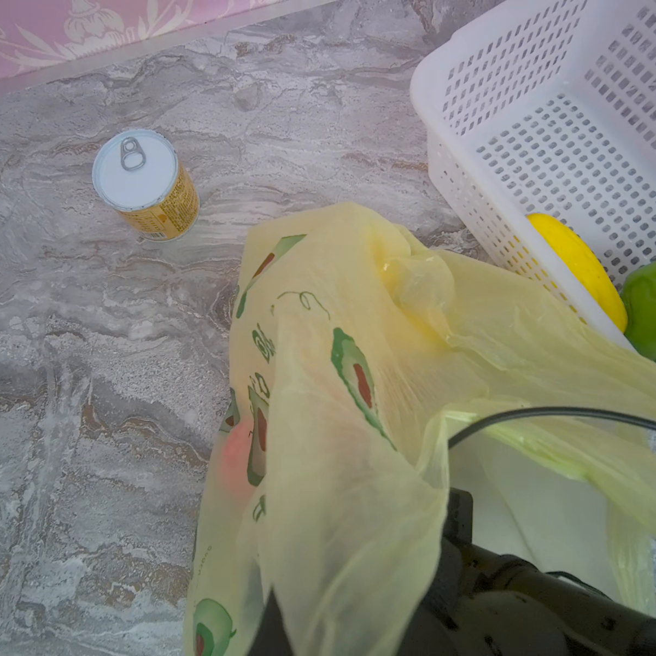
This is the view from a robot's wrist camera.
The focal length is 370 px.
Which way along the image's horizontal axis does the white lid need to go to meet the white perforated basket at (643,119)? Reply with left or right. right
Is the white lid over 6 in across? Reply YES or NO. NO
